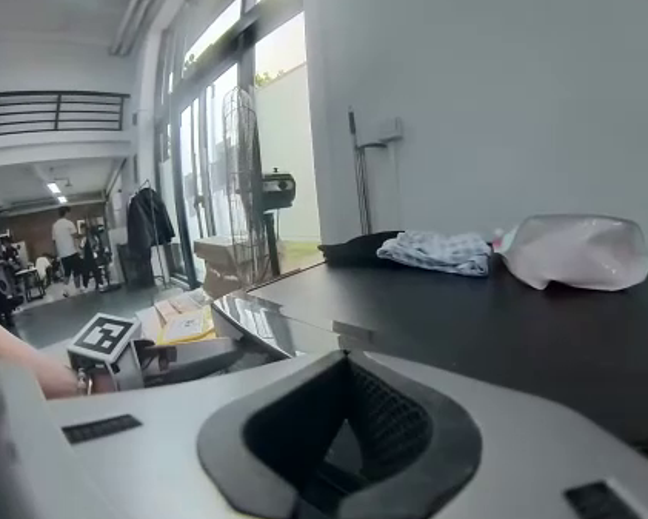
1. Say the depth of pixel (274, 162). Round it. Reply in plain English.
From the lens, pixel (274, 162) is about 171 centimetres away.
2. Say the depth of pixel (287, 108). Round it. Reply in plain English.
From the lens, pixel (287, 108) is about 150 centimetres away.
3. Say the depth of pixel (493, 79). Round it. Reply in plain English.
From the lens, pixel (493, 79) is about 50 centimetres away.
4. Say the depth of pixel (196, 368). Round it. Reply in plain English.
From the lens, pixel (196, 368) is about 21 centimetres away.
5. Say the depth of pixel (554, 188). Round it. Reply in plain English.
From the lens, pixel (554, 188) is about 49 centimetres away.
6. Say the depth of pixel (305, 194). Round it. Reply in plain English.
From the lens, pixel (305, 194) is about 157 centimetres away.
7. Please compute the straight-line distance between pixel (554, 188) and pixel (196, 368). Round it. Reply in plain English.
The vector from pixel (554, 188) to pixel (196, 368) has a length of 94 centimetres.
